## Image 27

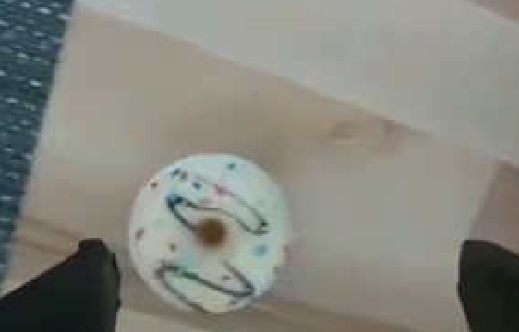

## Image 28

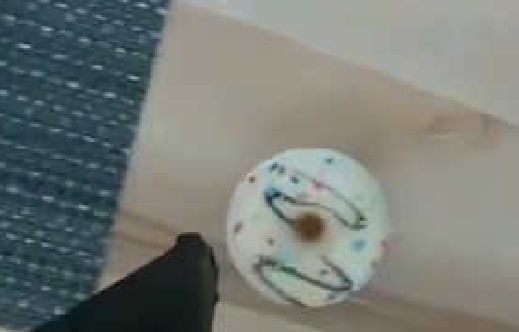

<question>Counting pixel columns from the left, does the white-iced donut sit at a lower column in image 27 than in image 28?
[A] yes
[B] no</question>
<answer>A</answer>
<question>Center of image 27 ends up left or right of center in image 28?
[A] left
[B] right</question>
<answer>B</answer>
